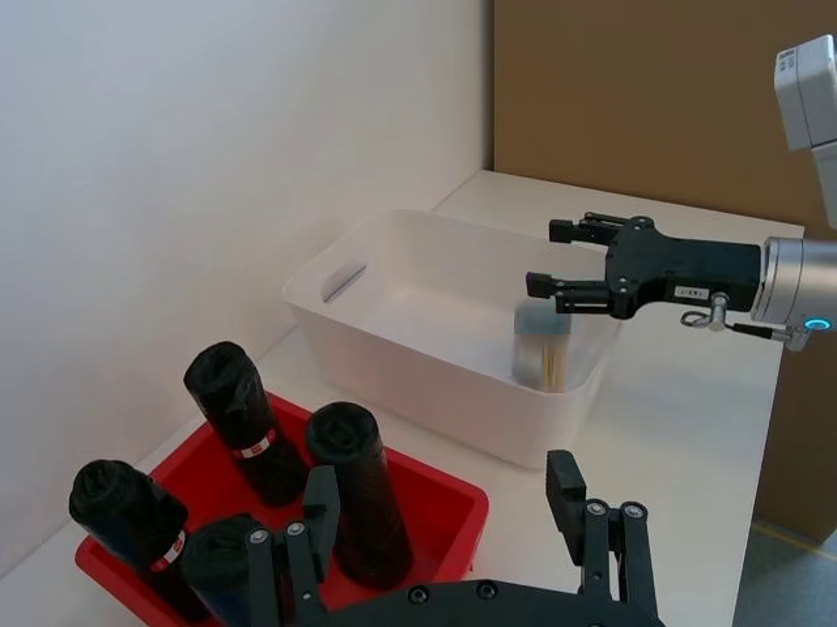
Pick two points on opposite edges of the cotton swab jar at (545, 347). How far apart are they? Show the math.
Actual span: about 4.5 cm
Edge pixels: (514, 345), (566, 349)
Span in the image = sqrt((566 - 514)^2 + (349 - 345)^2) = 52 px
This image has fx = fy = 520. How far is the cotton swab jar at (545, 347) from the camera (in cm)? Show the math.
Depth = focal length * actual span / span in the image = 520 * 4.5 / 52 = 45.0 cm
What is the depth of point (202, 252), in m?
0.488
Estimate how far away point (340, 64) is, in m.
0.574
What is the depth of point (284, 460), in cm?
40.2
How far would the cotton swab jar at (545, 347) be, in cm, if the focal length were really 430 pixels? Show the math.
Depth = focal length * actual span / span in the image = 430 * 4.5 / 52 = 37.2 cm
